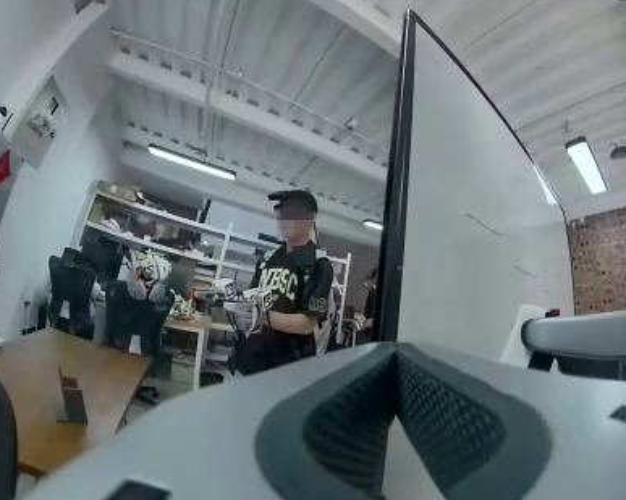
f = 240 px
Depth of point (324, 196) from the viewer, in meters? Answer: The camera is 4.747 m from point (324, 196).
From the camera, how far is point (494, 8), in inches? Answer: 32.7 in, roughly.
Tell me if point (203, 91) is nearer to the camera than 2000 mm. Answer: no
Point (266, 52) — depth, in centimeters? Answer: Around 181.3 cm.
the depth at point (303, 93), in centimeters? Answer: That's 220.8 cm.
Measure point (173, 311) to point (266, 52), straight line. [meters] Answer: Approximately 2.861 m.
